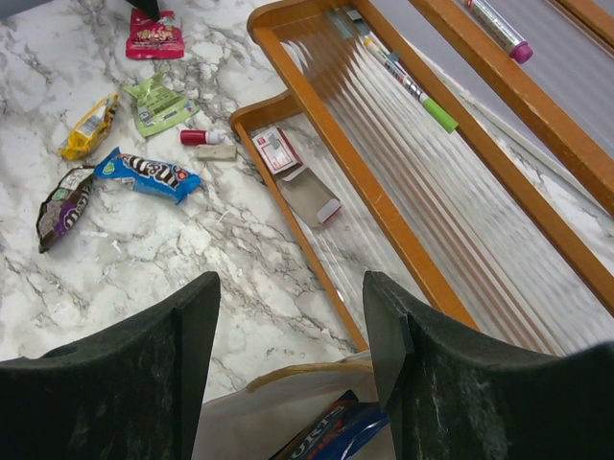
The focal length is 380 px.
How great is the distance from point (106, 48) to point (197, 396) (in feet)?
2.182

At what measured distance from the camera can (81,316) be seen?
42.1 centimetres

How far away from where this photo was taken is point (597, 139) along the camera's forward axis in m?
0.192

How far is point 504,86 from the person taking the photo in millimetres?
201

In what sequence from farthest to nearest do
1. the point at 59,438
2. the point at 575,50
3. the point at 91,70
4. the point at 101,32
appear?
the point at 101,32 > the point at 91,70 > the point at 575,50 > the point at 59,438

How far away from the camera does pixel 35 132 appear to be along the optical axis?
0.524 m

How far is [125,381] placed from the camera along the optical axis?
69 mm

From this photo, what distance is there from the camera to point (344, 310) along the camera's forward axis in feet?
1.367

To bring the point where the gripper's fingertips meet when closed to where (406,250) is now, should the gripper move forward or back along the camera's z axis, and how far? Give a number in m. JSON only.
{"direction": "forward", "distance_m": 0.153}

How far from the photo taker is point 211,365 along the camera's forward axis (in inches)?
15.96

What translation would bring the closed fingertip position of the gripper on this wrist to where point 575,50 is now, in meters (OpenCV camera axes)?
(0.165, -0.126, 0.072)

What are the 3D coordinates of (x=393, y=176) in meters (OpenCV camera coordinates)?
(0.118, -0.076, 0.524)

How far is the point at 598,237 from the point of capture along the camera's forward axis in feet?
1.635

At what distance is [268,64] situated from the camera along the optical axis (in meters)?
0.604

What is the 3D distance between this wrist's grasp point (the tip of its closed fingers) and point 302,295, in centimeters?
30.0

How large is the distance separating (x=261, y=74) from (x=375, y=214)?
385 millimetres

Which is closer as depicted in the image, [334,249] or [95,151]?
[334,249]

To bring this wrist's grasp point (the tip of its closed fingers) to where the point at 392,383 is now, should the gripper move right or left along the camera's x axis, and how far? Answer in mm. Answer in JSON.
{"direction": "right", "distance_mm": 30}

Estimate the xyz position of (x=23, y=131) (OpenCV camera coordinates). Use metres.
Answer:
(-0.401, -0.141, 0.524)

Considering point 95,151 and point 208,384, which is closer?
point 208,384

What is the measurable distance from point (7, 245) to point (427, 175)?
0.546 m

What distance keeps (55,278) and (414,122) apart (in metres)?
0.525

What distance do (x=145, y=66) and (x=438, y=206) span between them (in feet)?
1.623

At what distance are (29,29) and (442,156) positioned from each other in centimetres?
69.2

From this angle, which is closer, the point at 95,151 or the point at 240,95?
the point at 95,151

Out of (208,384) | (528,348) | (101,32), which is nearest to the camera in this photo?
(208,384)

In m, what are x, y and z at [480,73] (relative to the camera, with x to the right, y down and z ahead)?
(0.096, -0.089, 0.211)
